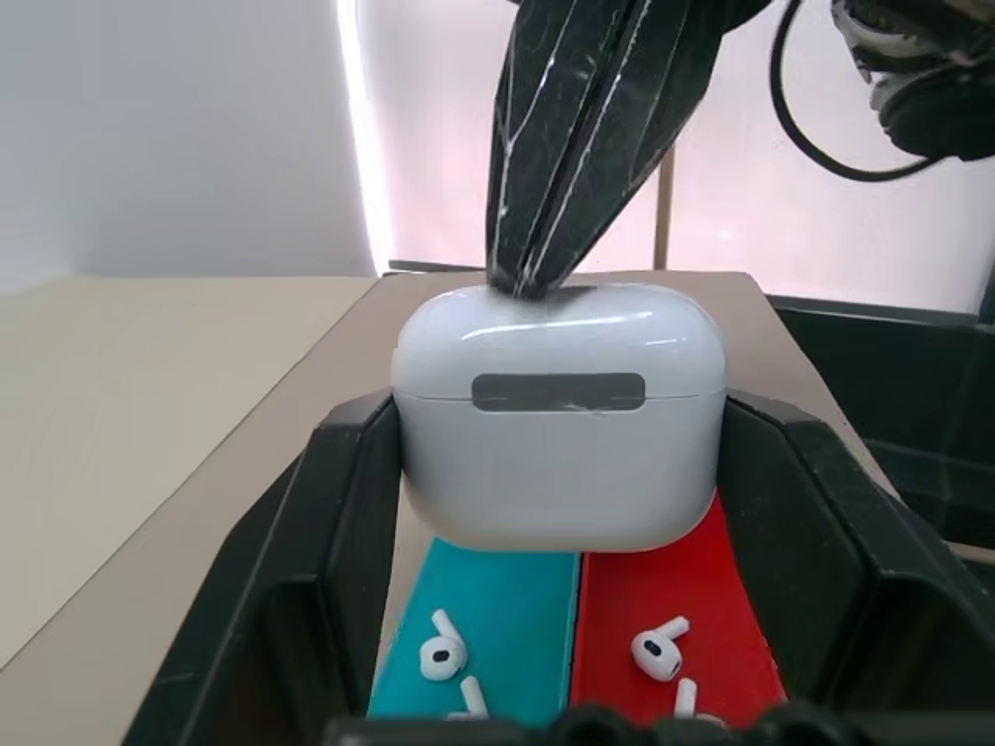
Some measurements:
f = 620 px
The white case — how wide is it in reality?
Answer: 48 millimetres
